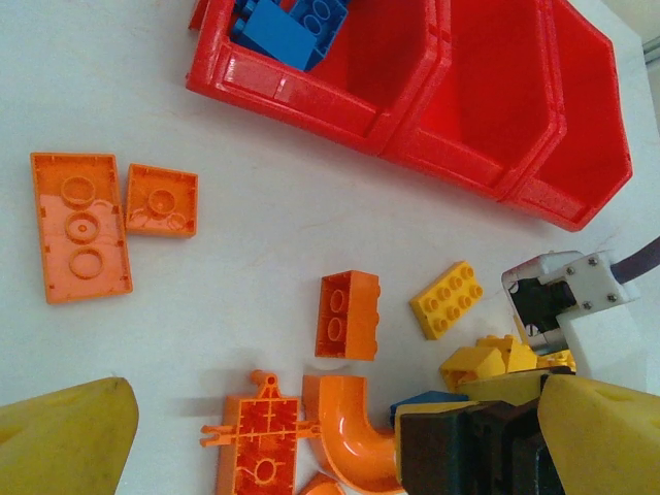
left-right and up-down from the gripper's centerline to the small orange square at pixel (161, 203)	left by 8.5 cm, up by 0.5 cm
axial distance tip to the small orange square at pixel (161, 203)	11.8 cm
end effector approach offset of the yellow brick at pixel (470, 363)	14.6 cm
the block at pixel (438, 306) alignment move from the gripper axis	right by 7.2 cm, down by 8.6 cm
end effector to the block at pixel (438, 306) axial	16.6 cm
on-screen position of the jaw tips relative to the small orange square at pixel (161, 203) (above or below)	below
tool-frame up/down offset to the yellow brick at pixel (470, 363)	down by 12.0 cm
